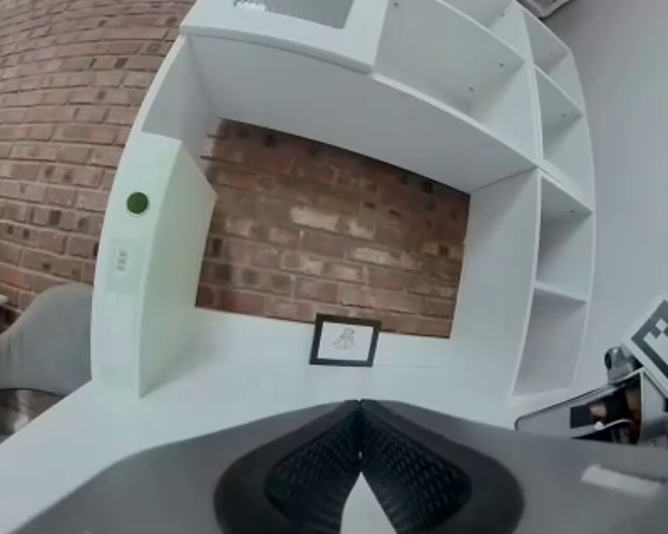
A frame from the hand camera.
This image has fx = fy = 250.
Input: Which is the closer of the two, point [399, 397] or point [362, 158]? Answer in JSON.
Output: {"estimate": "point [399, 397]"}
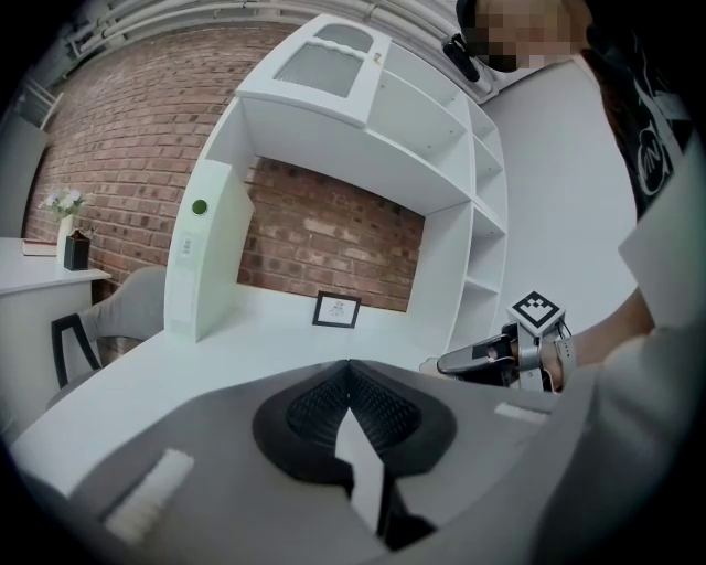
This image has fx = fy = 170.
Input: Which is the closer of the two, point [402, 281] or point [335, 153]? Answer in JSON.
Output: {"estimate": "point [335, 153]"}
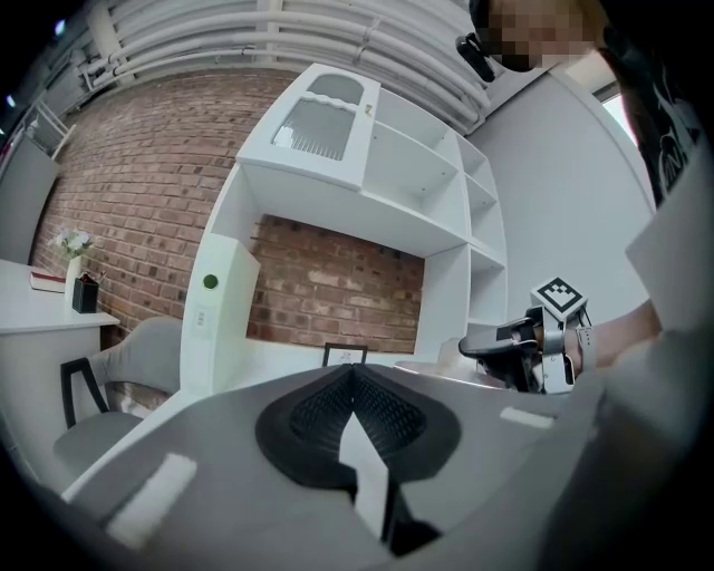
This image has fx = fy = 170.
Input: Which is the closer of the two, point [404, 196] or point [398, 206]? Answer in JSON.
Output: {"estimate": "point [398, 206]"}
